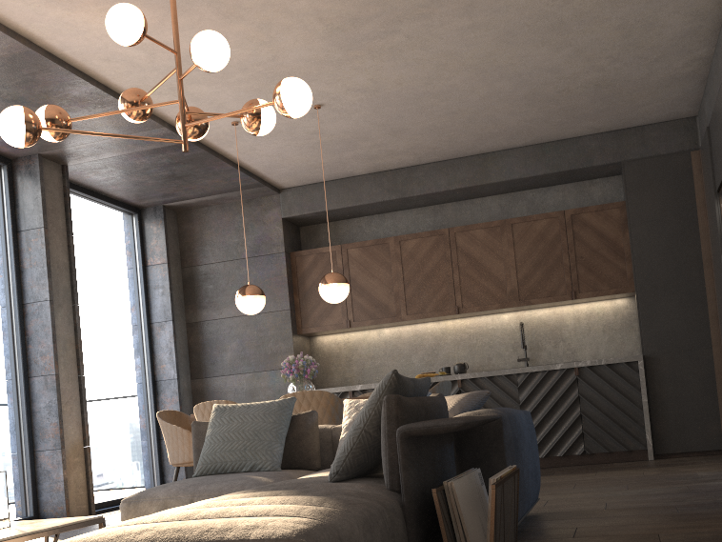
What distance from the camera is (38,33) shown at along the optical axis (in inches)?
207

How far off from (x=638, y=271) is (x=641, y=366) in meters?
0.87

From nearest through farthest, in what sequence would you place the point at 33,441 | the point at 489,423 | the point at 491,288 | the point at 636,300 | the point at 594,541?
the point at 594,541, the point at 489,423, the point at 33,441, the point at 636,300, the point at 491,288

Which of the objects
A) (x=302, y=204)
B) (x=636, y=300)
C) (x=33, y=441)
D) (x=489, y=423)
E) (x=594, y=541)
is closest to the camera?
(x=594, y=541)

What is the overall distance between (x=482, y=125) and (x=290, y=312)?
8.92 ft

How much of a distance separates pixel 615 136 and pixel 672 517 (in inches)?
189

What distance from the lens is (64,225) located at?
731 centimetres

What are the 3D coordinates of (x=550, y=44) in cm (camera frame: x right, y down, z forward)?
(130, -154, 600)

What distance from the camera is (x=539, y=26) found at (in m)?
5.72

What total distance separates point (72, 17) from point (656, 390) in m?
5.53

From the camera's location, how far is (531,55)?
616 centimetres

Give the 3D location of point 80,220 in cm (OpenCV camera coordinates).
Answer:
(-259, -45, 801)

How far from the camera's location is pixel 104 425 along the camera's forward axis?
25.5ft

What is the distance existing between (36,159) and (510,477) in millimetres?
5412

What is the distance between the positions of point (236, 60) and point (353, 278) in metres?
3.27

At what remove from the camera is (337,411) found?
18.3 feet

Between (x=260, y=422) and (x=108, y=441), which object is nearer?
(x=260, y=422)

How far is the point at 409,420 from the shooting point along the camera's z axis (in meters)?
3.01

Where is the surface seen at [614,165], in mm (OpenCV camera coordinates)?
(2378, -981, 7994)

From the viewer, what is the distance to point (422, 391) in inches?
136

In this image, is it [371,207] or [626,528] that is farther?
[371,207]

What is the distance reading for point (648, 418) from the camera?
24.2 feet

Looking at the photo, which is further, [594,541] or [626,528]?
[626,528]
